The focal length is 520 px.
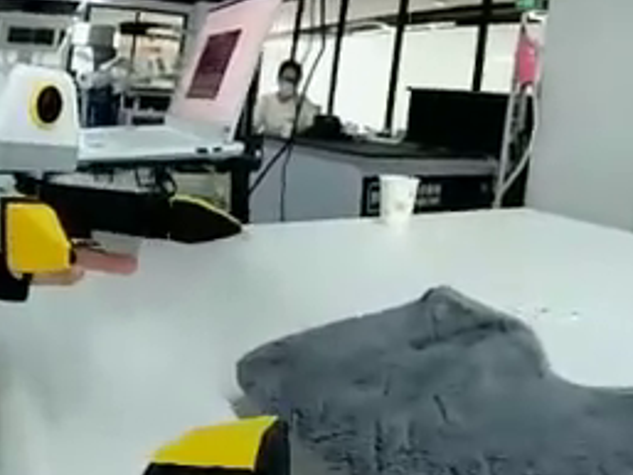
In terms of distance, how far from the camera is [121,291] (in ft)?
1.715

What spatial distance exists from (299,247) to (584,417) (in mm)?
533

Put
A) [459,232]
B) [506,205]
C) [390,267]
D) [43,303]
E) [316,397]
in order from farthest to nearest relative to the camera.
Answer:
[506,205]
[459,232]
[390,267]
[43,303]
[316,397]

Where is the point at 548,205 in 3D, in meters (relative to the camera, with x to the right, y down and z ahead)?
(1.281, -0.172, 2.685)

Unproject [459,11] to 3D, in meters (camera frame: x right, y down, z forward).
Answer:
(1.121, -1.905, 3.946)

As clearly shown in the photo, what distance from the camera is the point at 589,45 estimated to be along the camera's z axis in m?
2.345

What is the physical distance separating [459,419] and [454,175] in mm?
2592

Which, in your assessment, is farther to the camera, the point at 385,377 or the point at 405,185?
the point at 405,185

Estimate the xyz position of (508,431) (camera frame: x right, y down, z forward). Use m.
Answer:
(0.086, 0.095, 0.224)

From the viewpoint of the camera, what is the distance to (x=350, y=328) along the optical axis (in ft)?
1.155

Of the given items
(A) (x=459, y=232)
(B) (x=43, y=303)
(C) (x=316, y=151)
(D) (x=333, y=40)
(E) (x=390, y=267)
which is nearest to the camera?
(B) (x=43, y=303)

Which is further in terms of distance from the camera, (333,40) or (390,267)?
(333,40)

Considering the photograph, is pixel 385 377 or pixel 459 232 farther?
pixel 459 232

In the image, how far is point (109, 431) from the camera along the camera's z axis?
0.963 ft

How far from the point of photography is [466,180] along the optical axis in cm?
275.5

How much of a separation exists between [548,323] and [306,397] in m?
0.316

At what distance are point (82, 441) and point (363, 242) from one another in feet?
1.861

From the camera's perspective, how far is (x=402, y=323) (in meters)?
0.369

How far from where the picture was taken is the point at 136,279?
22.18 inches

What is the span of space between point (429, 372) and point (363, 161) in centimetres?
207.4

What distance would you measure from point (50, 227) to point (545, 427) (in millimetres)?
250

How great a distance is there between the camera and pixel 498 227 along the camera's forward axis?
953 millimetres

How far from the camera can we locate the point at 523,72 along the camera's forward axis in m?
2.541
